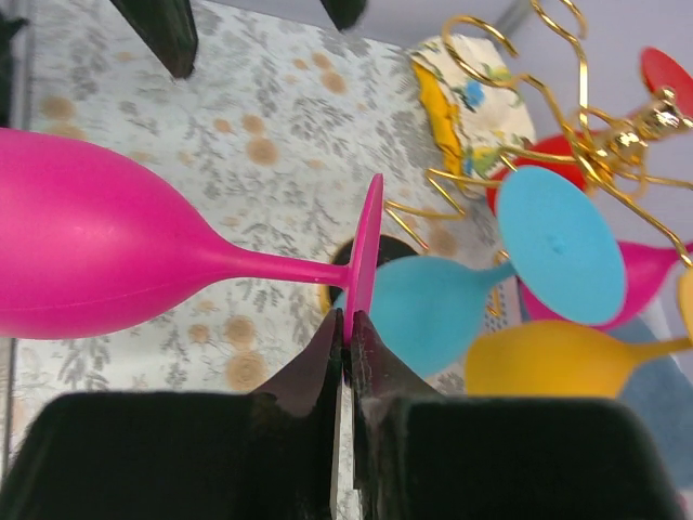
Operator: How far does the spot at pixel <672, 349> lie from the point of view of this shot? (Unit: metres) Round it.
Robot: 0.23m or so.
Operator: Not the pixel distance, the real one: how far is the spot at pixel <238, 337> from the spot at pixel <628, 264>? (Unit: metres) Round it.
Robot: Estimated: 0.35m.
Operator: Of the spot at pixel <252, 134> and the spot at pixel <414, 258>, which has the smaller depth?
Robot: The spot at pixel <414, 258> sits closer.
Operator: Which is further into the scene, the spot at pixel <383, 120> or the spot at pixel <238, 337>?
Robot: The spot at pixel <383, 120> is the more distant one.
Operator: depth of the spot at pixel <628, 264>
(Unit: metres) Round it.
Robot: It's about 0.33m away.
